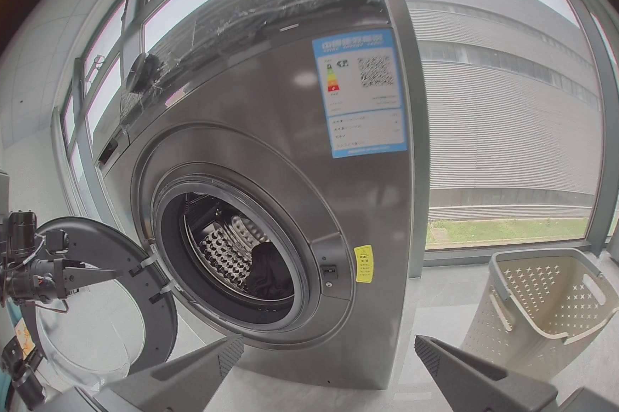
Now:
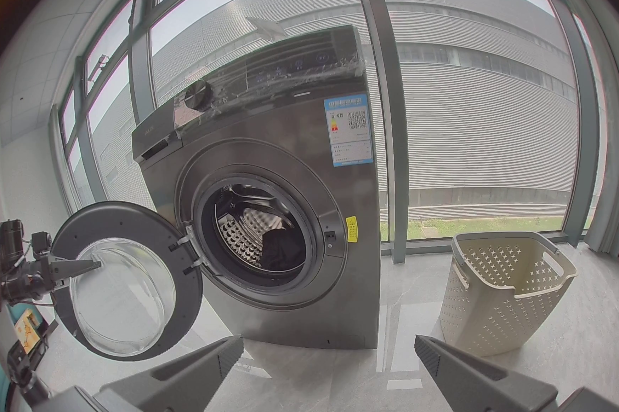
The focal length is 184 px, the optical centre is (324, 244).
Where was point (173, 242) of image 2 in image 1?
[134, 265]
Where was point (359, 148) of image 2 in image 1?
[381, 124]
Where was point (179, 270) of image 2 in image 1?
[144, 298]
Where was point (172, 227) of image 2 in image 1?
[133, 247]
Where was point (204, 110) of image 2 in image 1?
[145, 92]
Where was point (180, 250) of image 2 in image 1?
[143, 275]
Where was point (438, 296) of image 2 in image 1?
[460, 320]
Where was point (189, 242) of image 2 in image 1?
[155, 263]
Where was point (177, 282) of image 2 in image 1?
[144, 311]
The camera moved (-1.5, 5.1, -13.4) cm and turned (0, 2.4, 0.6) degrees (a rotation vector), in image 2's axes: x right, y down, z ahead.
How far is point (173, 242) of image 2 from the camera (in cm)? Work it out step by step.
In image 1: (134, 265)
Lens distortion: too large to triangulate
Depth by eye ≈ 38.3 cm
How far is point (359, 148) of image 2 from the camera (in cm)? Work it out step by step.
In image 1: (381, 124)
Lens distortion: too large to triangulate
Depth by eye ≈ 27.1 cm
